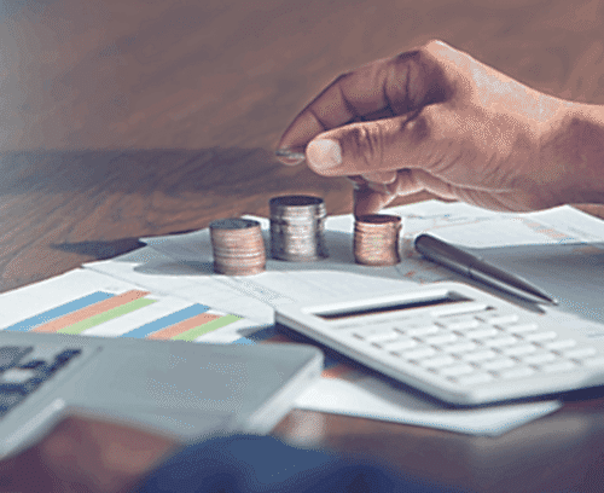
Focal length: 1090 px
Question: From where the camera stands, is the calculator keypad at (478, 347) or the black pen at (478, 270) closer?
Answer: The calculator keypad

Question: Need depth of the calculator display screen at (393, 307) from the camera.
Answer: Approx. 426 mm

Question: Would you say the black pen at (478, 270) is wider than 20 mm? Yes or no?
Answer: No

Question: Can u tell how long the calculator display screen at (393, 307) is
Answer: Approx. 62 mm

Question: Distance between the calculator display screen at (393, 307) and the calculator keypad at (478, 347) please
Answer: Approx. 60 mm

